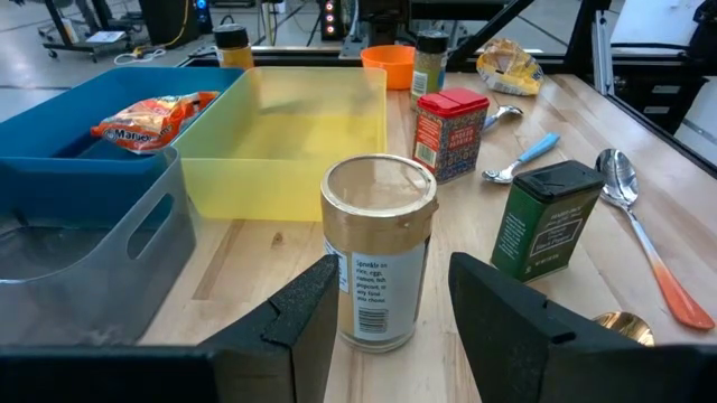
Q1. Where's the grey bin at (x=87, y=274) relative to you, gripper frame, all three ways, in millimetres?
A1. Seen from the gripper's frame, the fingertips reach the grey bin by moving 151mm left, 41mm down and 65mm forward.

Q2. lateral delta fingertips to the tan-lidded jar at (x=379, y=203)
I need it in millimetres.
A2. The side-to-side move that centers the gripper on the tan-lidded jar at (x=379, y=203) is 2mm left.

Q3. The green tin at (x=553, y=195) sideways from the fingers: how far, in millimetres?
A3. Centering the tool tip on the green tin calls for a sideways translation of 109mm right.

Q4. From the tips of the fingers, how far forward along the approach axis is the green tin, in millimetres?
A4. Along where the gripper points, the separation between its tips and the green tin is 118mm.

